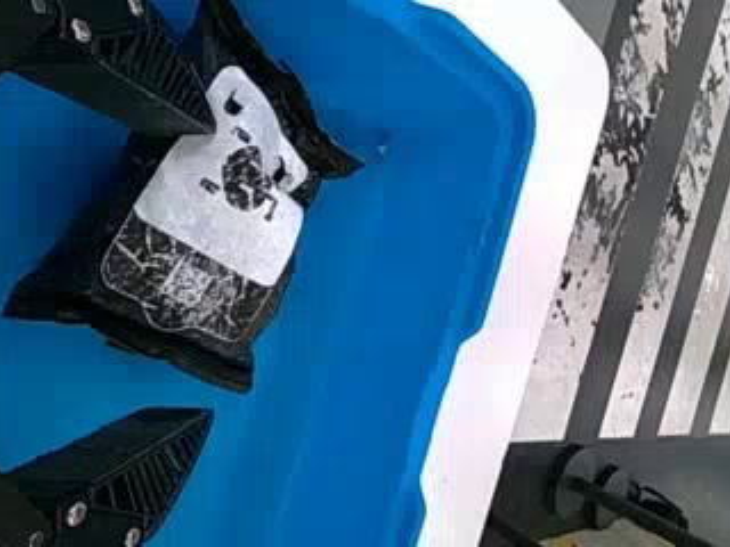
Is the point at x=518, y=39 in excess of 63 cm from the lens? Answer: no
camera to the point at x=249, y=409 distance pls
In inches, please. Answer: 10.8 in
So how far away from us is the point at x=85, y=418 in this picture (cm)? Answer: 23.3 cm
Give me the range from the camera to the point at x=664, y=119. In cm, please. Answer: 203.1 cm
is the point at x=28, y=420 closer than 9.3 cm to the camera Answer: no
